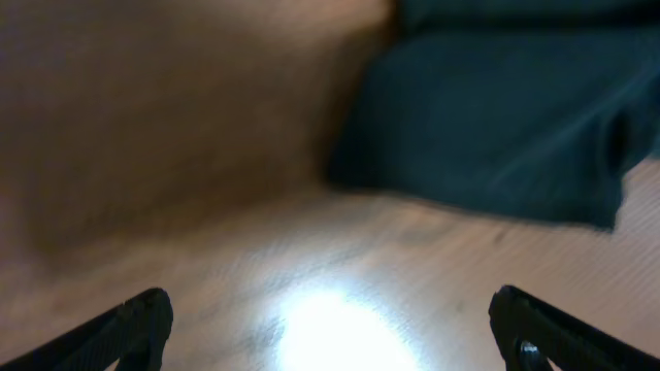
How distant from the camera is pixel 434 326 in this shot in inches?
6.32

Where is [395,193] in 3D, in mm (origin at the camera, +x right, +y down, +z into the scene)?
(28, 3, 151)

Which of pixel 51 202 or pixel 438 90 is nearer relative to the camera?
pixel 51 202

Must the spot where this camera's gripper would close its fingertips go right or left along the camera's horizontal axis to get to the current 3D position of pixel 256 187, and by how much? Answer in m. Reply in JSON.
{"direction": "left", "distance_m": 0.030}

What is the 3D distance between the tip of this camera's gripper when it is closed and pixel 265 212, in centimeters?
5.3

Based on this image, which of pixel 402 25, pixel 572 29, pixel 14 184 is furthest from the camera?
pixel 572 29

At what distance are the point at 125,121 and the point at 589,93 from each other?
8.78 inches

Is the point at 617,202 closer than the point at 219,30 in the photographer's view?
No

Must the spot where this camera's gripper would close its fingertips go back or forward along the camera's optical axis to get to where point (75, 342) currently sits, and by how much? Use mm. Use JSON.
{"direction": "back", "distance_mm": 33}

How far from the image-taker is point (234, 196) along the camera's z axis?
0.132 meters

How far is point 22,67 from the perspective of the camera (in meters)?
0.111

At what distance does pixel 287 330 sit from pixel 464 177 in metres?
0.106

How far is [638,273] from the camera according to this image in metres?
0.198

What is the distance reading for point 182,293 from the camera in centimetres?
12.9

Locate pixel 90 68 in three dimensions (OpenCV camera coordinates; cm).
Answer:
(-8.5, -4.1, 11.6)

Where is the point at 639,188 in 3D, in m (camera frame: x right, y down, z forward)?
(0.179, 0.001, 0.194)

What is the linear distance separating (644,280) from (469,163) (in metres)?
0.144

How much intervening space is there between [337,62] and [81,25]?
9.3 centimetres

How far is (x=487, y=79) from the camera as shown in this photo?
161 millimetres

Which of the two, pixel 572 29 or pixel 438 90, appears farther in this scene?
pixel 572 29

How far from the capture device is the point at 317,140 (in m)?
0.140

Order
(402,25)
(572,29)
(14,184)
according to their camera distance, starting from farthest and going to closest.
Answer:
(572,29)
(402,25)
(14,184)

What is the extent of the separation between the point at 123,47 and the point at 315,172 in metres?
0.083

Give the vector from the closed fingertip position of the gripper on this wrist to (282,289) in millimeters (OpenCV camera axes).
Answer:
(-20, 9, 44)

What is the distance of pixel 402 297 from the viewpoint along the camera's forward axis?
0.155 m

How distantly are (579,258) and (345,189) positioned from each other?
0.466 feet

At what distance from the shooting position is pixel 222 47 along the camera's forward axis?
0.128 m
